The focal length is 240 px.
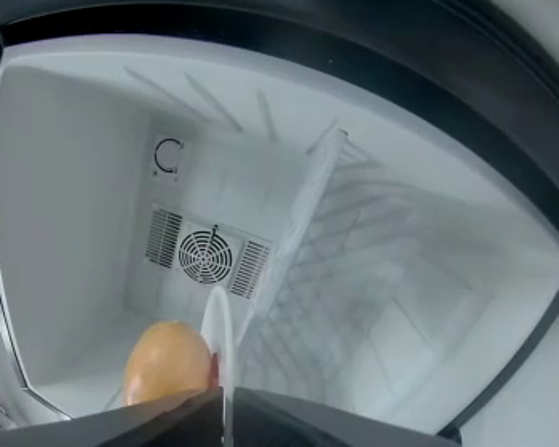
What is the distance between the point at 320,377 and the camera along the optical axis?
357mm

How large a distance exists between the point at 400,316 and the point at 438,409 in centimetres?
12.4

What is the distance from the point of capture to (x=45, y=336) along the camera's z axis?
0.186 meters

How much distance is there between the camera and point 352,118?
0.119 m

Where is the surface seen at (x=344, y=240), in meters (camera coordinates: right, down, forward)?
(0.087, 0.021, 0.329)

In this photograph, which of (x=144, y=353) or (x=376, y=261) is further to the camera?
(x=376, y=261)

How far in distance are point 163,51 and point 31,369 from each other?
1.172 feet

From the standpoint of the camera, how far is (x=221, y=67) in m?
0.104

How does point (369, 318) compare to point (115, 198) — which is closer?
point (115, 198)

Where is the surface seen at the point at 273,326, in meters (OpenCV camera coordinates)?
(-0.005, 0.161, 0.358)

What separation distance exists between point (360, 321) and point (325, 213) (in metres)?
0.167

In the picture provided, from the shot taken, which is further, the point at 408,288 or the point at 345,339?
the point at 345,339

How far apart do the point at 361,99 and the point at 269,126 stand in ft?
0.359

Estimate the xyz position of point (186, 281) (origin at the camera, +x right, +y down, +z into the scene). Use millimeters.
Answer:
(-144, 88, 346)

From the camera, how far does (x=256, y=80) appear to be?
109 millimetres

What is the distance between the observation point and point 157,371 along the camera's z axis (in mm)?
112

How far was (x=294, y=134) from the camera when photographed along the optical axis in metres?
0.199

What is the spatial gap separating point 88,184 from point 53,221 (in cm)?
5.8

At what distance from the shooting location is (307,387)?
368mm

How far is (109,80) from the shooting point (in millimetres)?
146

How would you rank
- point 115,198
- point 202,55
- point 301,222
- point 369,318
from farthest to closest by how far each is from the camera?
point 369,318, point 115,198, point 301,222, point 202,55

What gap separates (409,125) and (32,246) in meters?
0.303

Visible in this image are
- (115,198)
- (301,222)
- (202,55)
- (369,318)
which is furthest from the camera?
(369,318)
